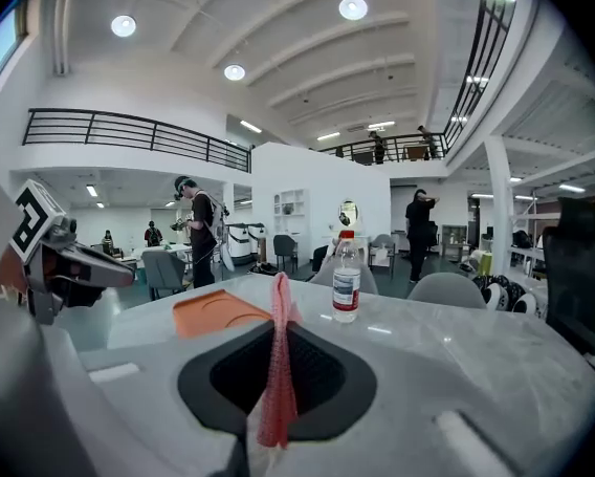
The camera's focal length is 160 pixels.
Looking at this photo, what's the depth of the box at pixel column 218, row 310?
Approx. 0.289 m

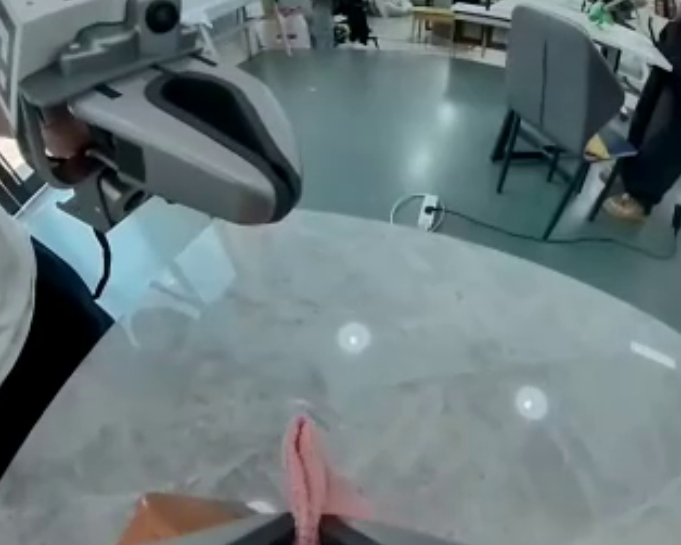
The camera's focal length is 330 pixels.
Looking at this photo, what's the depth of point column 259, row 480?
Approx. 0.168 m

